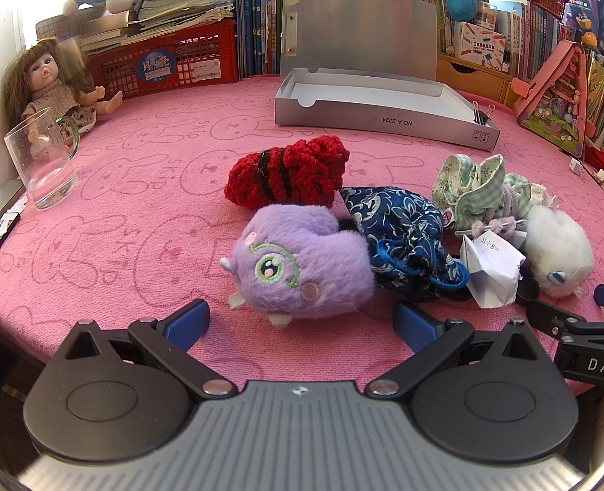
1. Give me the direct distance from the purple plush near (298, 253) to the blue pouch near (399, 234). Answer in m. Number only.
0.059
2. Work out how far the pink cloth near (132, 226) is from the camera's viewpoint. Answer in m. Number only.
0.197
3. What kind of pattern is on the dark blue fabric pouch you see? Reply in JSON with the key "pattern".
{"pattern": "white floral or leafy print"}
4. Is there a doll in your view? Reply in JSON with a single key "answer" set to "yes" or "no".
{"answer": "yes"}
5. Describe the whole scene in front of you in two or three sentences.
My gripper is open over a table covered with a pink cloth, facing a cluster of soft items that includes a purple plush toy, a red knitted item and a dark blue patterned pouch. Behind them is an open grey box, with a clear glass mug and a long-haired doll off to the left. Books, a red basket and other belongings line the back of the scene.
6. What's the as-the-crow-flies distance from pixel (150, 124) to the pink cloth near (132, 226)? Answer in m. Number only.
0.238
